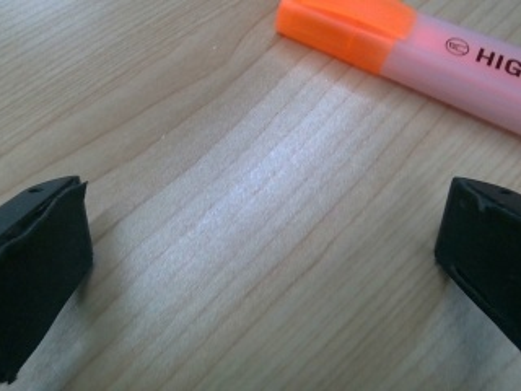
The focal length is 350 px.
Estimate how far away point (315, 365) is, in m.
0.085
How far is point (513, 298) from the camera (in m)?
0.067
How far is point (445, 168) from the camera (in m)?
0.106
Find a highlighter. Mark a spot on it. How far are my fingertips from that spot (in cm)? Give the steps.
Where the fingertips would meet: at (272, 202), depth ≈ 11.2 cm
Highlighter: at (510, 85), depth ≈ 10.2 cm
Forward = object depth - fingertip depth = 10.2 - 11.2 = -1.0 cm
Right of the fingertips ≈ 6.9 cm
Down from the fingertips ≈ -3.4 cm
Distance = √(forward² + right² + down²) = √((-1.0)² + 6.9² + (-3.4)²) = 7.8 cm
